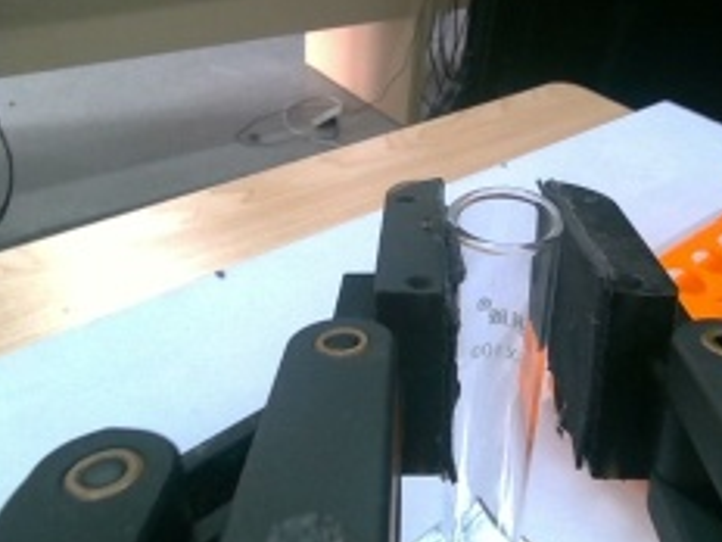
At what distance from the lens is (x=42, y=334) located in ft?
1.062

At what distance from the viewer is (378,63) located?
193.3cm

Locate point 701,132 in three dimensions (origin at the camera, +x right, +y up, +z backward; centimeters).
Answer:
(25.5, 10.3, -47.8)

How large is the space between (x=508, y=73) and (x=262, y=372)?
1256 millimetres

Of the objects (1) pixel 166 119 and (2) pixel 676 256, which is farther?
(1) pixel 166 119

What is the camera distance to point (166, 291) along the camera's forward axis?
322 mm

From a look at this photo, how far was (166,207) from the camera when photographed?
0.410 metres

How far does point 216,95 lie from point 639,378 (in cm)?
211.8

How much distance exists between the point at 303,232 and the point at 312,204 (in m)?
0.031

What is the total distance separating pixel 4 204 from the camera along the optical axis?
155.0 centimetres

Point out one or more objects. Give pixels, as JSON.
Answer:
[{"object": "clear glass tube", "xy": [493, 325]}]

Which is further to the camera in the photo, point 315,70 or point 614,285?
point 315,70

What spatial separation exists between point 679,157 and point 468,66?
1.049 meters

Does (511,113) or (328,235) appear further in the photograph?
(511,113)

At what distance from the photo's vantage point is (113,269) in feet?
1.191

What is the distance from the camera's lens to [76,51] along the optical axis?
4.498ft

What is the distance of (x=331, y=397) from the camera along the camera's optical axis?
66mm

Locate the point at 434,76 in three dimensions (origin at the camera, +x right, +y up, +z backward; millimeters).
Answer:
(201, 529, -1798)
